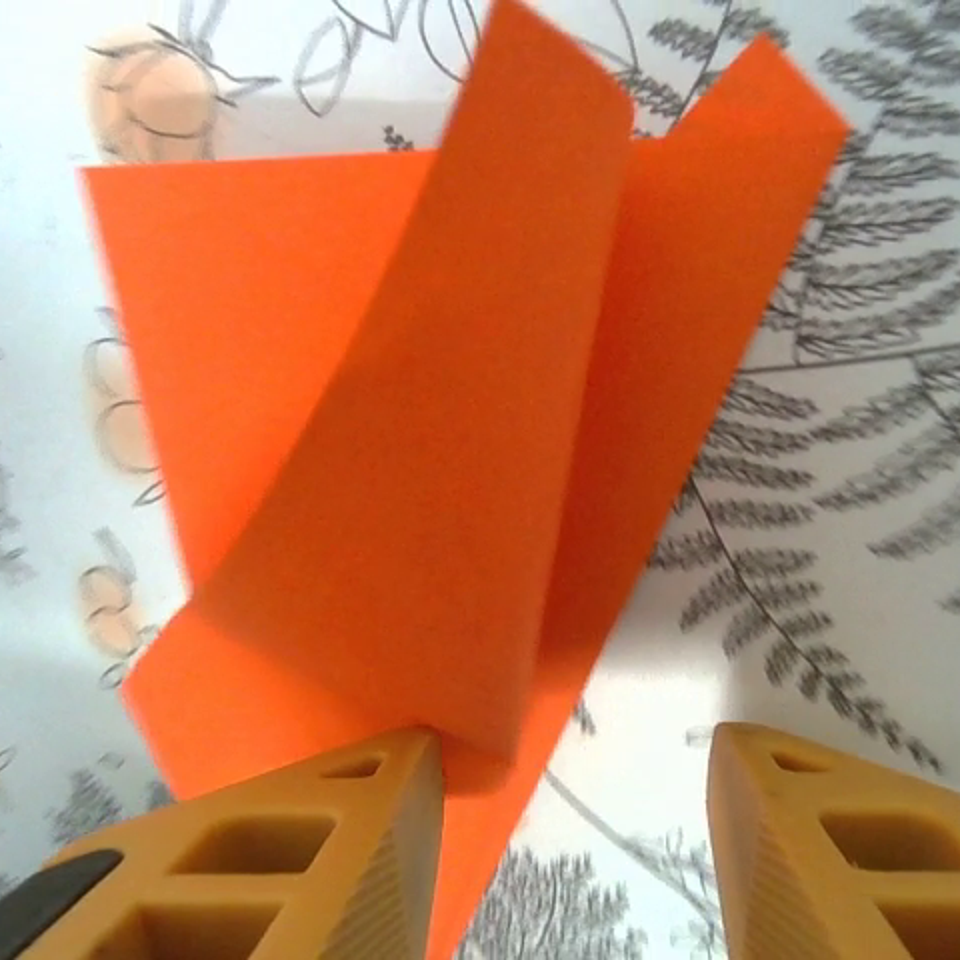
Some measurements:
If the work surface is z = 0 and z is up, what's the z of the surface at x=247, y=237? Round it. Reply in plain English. Its height is 0 inches.
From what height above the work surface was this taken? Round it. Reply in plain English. It's 3 inches up.
